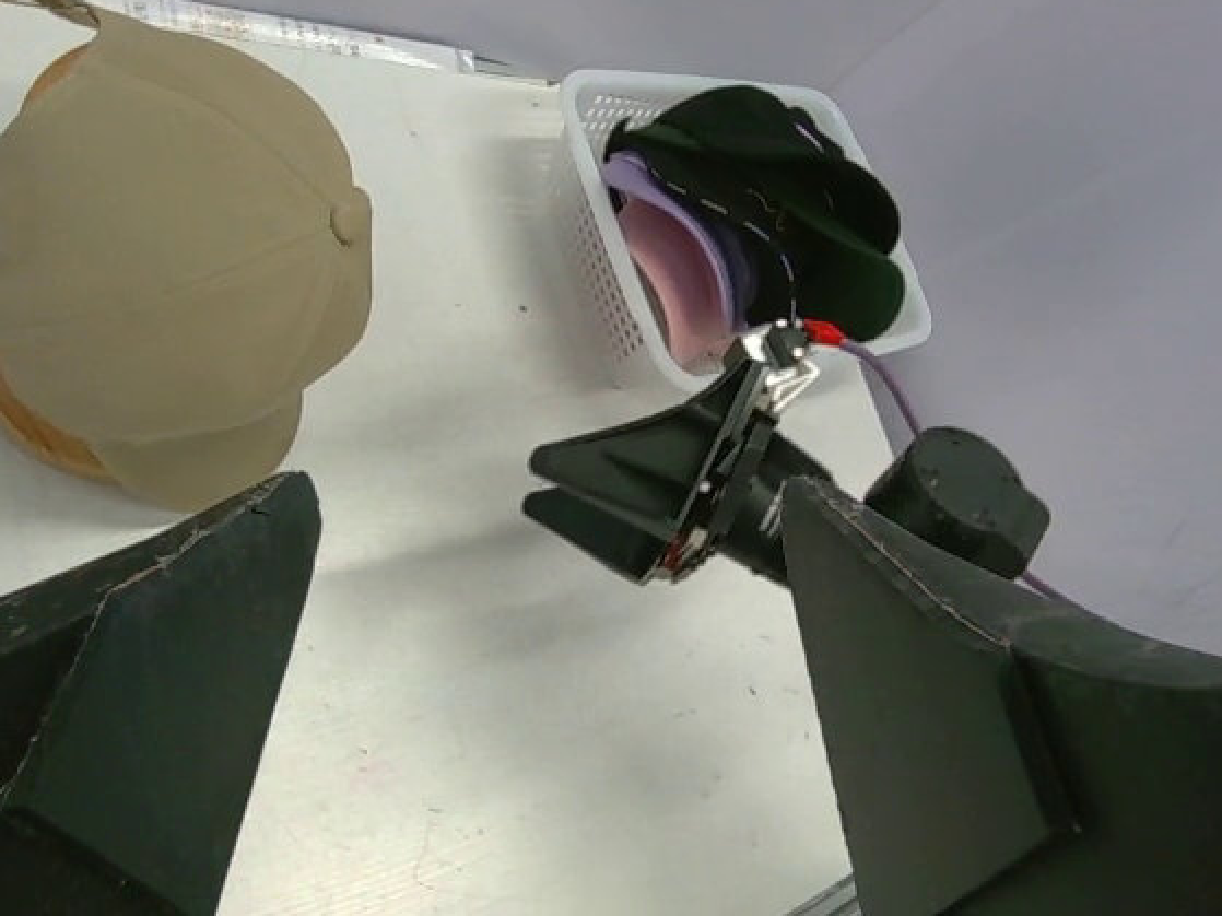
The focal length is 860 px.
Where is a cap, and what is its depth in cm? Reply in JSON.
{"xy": [160, 232], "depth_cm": 32.0}
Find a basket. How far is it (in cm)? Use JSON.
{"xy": [597, 97], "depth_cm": 67.0}
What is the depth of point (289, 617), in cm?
13.7
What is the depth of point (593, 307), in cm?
68.7
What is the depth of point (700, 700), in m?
0.642
